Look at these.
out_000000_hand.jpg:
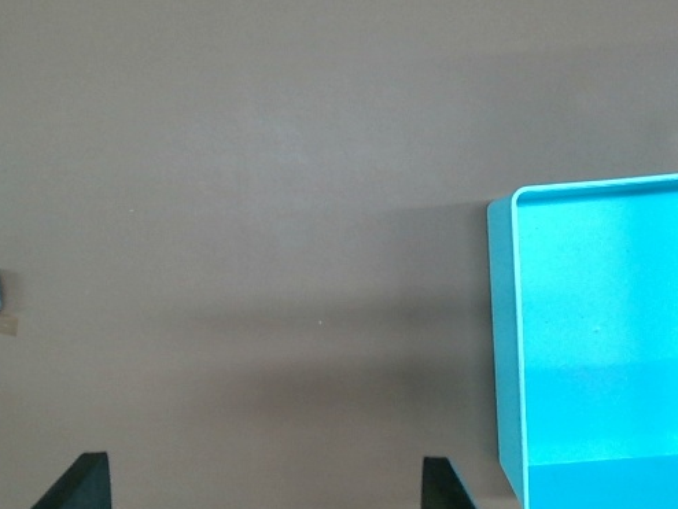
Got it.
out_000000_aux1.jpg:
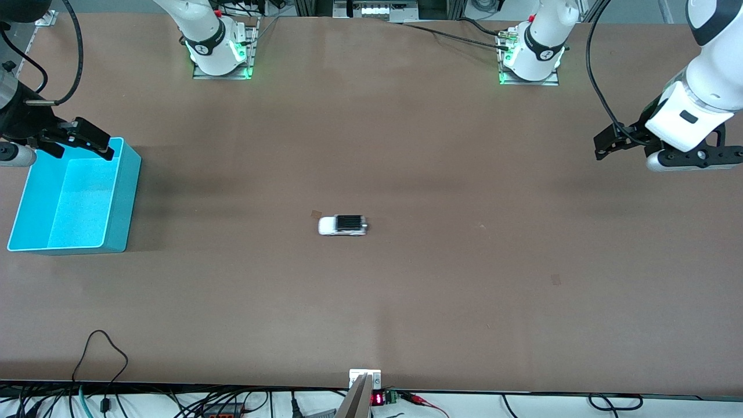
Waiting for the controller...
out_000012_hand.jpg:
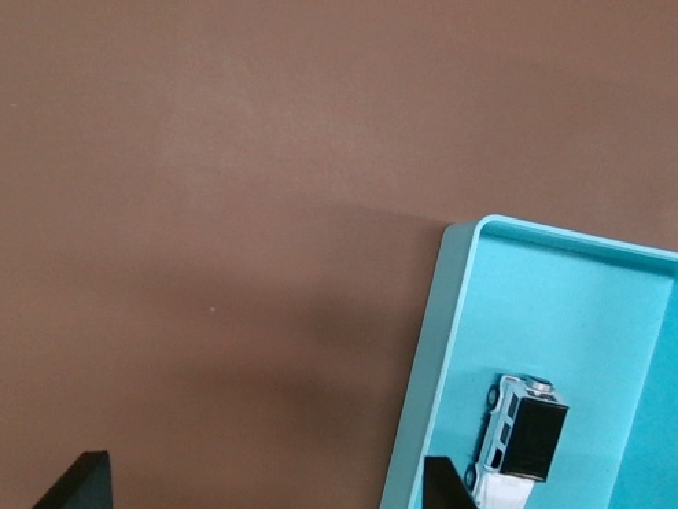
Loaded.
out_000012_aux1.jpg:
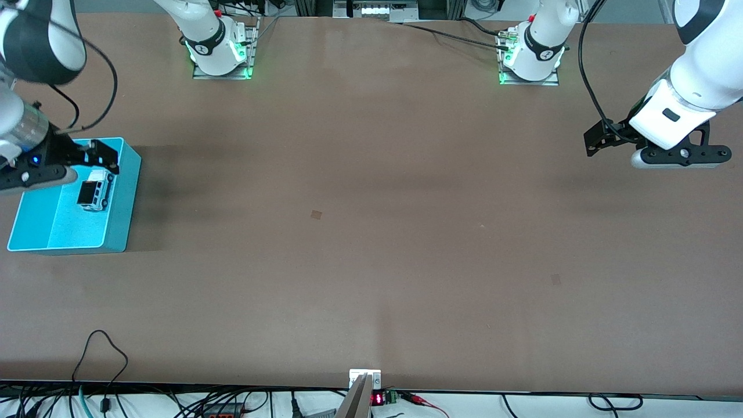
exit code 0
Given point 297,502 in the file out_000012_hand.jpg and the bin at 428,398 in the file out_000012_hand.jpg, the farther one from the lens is point 297,502 in the file out_000012_hand.jpg.
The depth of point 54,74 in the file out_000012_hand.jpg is 17 inches.
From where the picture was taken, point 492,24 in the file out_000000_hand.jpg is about 22 inches away.
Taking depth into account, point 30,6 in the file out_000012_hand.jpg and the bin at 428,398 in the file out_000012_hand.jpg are 18 inches apart.
